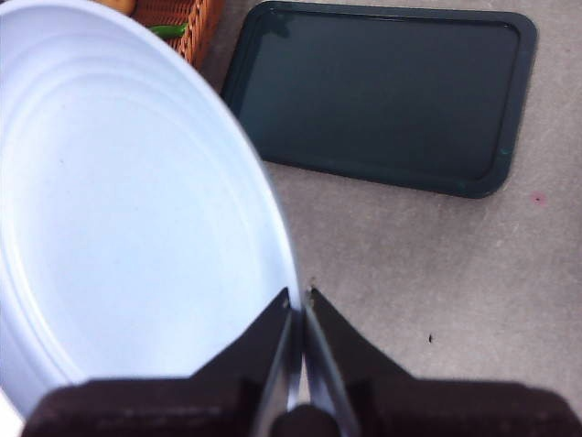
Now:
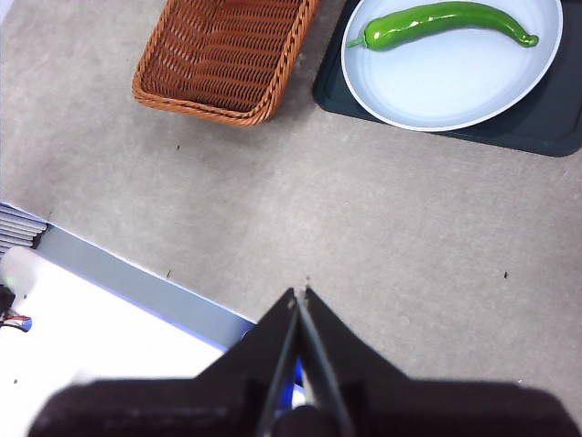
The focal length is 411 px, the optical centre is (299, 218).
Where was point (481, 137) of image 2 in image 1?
[394, 179]
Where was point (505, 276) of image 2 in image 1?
[430, 339]
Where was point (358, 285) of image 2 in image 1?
hidden
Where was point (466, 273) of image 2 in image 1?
[387, 338]
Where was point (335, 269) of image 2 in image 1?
hidden
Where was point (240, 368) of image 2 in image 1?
on the gripper
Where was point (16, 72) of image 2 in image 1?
out of view
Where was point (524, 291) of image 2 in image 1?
[451, 357]
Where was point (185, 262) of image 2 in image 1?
hidden
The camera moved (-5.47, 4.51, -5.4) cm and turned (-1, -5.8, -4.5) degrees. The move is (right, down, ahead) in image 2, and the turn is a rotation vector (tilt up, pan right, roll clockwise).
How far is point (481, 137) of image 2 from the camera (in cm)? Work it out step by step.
Match in image 1: (394, 179)
Lens distortion: small
Corrected for the turn = (394, 179) rotated by (1, 5.8, 4.5) degrees = (442, 180)
Disparity in y = 180 − 137 = 43 px
Pixels from centre = 180 − 218 = -38 px
Depth = (focal length × move down − pixels from centre × move ahead) / disparity = (411 × 4.51 − (-38) × (-5.4)) / 43 = (1853.61 − 205.2) / 43 = 1648.41 / 43 = 38.3 cm
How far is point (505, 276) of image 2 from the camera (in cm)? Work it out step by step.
Match in image 1: (430, 339)
Lens distortion: small
Corrected for the turn = (430, 339) rotated by (1, 5.8, 4.5) degrees = (467, 347)
Disparity in y = 347 − 276 = 71 px
Pixels from centre = 347 − 218 = 129 px
Depth = (focal length × move down − pixels from centre × move ahead) / disparity = (411 × 4.51 − 129 × (-5.4)) / 71 = (1853.61 − (-696.6)) / 71 = 2550.21 / 71 = 35.9 cm
